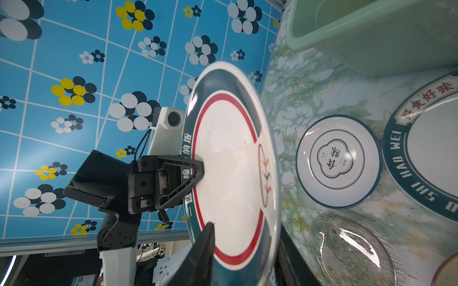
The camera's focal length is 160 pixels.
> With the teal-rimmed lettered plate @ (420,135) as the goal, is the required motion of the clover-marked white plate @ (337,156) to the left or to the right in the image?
right
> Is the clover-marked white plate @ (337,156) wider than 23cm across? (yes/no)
No
